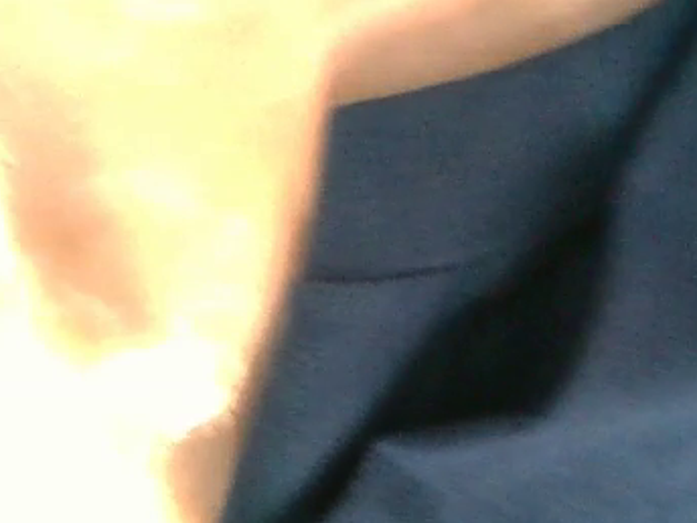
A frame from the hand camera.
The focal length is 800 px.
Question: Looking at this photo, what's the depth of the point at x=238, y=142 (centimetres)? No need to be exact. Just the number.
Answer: 12

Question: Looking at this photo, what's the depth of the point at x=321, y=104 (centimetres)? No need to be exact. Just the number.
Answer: 12

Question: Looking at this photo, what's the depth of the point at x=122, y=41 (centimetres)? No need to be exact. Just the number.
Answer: 11

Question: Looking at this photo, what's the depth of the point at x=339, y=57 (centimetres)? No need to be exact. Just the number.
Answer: 11

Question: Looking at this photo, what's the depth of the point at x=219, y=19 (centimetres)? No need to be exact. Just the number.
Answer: 11

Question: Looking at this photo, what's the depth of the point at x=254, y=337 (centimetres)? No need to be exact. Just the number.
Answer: 13

